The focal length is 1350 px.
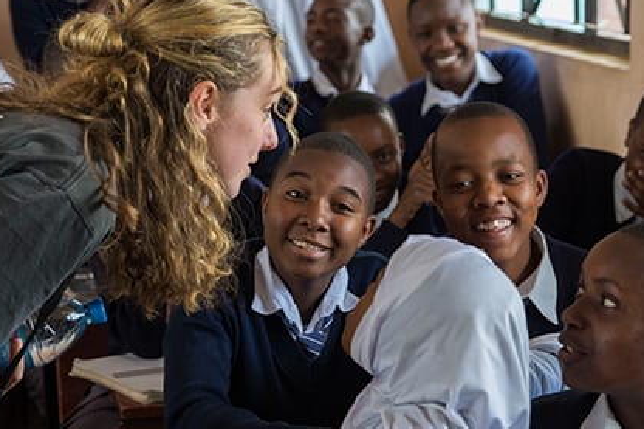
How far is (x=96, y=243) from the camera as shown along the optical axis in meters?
1.43

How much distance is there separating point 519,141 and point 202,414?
93 centimetres

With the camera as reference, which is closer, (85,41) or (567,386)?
(85,41)

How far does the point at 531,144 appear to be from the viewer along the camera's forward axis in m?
2.70

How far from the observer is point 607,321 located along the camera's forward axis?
6.11 ft

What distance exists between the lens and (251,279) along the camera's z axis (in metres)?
2.32

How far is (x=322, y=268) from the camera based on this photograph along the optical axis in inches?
93.1

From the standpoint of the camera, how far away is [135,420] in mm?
2372

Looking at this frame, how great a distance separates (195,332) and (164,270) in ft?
1.95

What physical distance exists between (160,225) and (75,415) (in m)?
1.37

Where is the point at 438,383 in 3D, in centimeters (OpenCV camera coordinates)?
(14, 20, 164)

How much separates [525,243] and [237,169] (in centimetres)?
101

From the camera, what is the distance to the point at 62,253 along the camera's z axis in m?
1.39

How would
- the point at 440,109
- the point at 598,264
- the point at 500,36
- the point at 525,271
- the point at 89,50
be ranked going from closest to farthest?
the point at 89,50, the point at 598,264, the point at 525,271, the point at 440,109, the point at 500,36

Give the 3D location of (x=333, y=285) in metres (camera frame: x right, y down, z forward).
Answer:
(0.02, 0.12, 2.36)

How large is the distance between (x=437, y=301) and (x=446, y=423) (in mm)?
151

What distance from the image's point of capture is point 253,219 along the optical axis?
3.07 meters

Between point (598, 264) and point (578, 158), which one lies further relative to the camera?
point (578, 158)

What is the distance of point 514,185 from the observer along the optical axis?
8.57 ft

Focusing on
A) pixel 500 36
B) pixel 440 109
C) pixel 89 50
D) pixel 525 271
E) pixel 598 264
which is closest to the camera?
pixel 89 50

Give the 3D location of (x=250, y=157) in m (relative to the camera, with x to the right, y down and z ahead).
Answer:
(-0.09, -0.07, 1.67)

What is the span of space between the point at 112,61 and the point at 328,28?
3.09 meters
